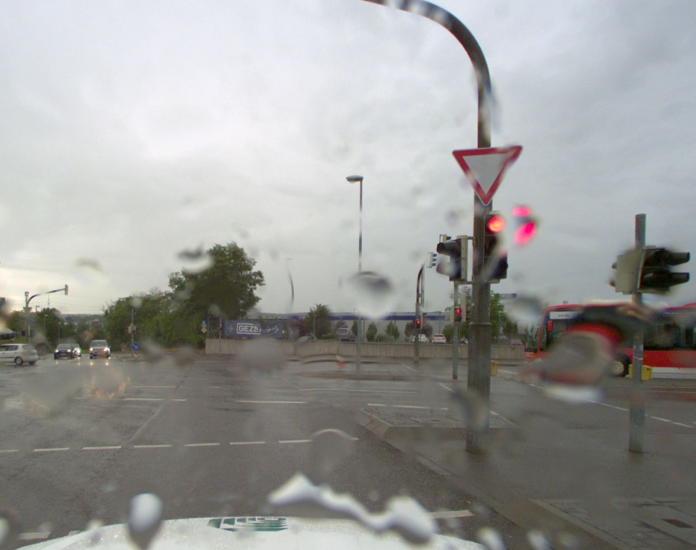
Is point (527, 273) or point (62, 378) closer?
point (527, 273)

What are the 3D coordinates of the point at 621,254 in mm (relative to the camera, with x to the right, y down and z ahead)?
(3752, -216, 8036)

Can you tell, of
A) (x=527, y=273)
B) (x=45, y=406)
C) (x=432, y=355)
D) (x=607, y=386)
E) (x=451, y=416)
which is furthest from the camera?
(x=432, y=355)

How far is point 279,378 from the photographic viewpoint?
58.8 feet

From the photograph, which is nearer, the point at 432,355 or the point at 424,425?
the point at 424,425

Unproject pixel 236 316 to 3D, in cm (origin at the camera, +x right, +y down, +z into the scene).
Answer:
(-1180, 421, 4889)

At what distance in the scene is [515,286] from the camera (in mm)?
6904

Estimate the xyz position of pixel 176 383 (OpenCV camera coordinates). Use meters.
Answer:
(-5.80, 3.61, 15.27)

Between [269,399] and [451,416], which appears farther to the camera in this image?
[269,399]

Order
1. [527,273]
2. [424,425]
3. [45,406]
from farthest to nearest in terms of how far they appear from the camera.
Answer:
[45,406], [424,425], [527,273]

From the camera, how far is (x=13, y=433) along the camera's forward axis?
6.76 m

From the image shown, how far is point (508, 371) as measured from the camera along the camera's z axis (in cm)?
2515

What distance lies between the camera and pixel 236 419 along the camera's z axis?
8.55 metres

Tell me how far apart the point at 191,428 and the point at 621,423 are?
616 cm

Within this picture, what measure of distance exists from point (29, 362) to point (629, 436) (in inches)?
1371

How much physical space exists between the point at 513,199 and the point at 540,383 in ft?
43.4

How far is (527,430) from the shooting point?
8.80 meters

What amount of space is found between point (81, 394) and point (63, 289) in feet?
100

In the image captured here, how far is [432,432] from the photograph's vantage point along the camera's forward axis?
7.66 m

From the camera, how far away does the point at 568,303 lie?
22207mm

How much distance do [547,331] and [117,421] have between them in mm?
18547

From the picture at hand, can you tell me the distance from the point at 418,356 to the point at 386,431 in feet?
83.9

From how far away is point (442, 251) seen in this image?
22.8 ft
